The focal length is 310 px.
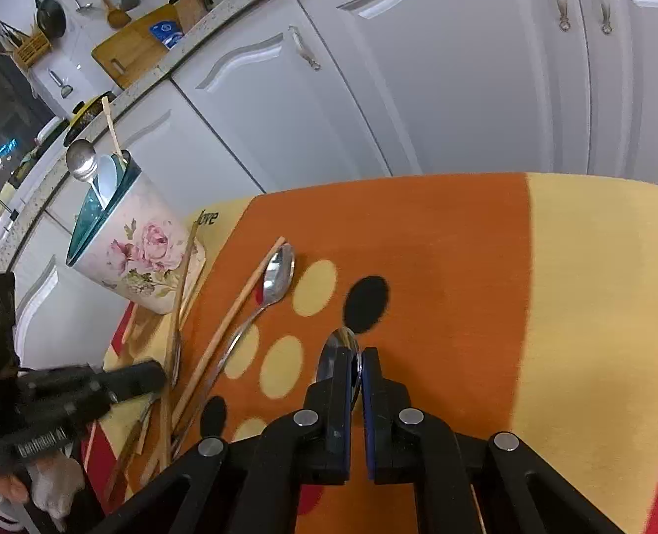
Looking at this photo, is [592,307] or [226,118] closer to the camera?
[592,307]

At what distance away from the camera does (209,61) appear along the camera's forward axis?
552mm

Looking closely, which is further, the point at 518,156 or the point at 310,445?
the point at 518,156

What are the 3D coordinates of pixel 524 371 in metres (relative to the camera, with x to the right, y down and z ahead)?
(0.084, 0.045, 0.107)

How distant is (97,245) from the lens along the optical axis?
0.643 feet

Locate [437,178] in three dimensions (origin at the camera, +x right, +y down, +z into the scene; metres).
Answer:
(0.076, -0.064, 0.200)

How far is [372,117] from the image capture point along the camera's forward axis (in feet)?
1.846

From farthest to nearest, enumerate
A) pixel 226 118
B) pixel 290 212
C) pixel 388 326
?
1. pixel 226 118
2. pixel 290 212
3. pixel 388 326

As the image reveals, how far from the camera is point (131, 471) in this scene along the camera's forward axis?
17.8 cm

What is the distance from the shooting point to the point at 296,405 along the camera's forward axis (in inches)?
6.02

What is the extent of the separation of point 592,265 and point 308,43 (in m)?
0.566

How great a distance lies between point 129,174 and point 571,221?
324mm

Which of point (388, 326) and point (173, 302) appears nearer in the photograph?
point (388, 326)

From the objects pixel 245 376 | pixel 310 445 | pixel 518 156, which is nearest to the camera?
pixel 310 445

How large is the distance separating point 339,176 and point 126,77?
0.834 m

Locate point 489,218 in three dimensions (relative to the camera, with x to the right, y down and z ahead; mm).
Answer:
(94, -30, 161)

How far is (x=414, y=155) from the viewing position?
60.6 centimetres

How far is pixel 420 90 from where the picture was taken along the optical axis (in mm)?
461

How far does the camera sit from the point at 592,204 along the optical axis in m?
0.127

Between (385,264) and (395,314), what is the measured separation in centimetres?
3.6

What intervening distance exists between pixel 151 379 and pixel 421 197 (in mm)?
217

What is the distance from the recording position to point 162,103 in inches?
24.88

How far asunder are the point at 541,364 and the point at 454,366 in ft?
0.135
